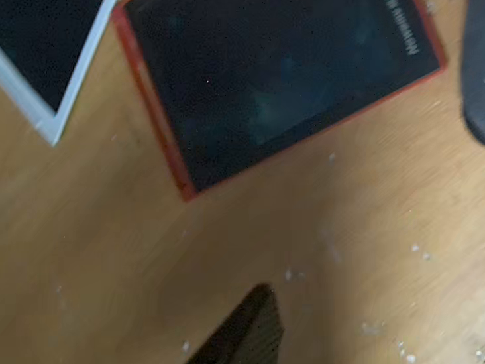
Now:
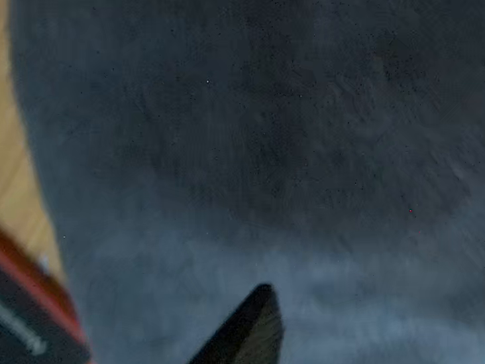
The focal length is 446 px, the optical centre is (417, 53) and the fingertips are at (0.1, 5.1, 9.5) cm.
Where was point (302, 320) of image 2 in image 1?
out of view
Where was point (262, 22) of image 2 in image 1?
out of view
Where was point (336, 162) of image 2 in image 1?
out of view
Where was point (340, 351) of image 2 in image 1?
out of view
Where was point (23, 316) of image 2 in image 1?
[412, 30]
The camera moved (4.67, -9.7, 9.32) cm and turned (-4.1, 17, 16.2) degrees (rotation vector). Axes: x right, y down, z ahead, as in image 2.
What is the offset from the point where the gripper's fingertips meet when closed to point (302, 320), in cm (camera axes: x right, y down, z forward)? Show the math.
In image 1: out of view, so can't triangulate
Estimated depth ≈ 12.2 cm
Right of the camera ≈ -3.2 cm
Down from the camera ≈ 6.8 cm
Offset = (right, down, depth) - fingertips = (-3.2, 6.8, 12.2) - (0.1, 5.1, 9.5) = (-3.3, 1.7, 2.7) cm
Between the fingers? no
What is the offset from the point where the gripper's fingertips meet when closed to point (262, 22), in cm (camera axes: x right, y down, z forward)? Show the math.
In image 1: out of view, so can't triangulate
Estimated depth ≈ 11.9 cm
Right of the camera = (x - centre x) * depth / focal length = (262 - 417) * 11.9 / 446 = -4.1 cm
Down from the camera = (y - centre y) * depth / focal length = (22 - 53) * 11.9 / 446 = -0.8 cm
Offset = (right, down, depth) - fingertips = (-4.1, -0.8, 11.9) - (0.1, 5.1, 9.5) = (-4.2, -5.9, 2.4) cm
Between the fingers? no
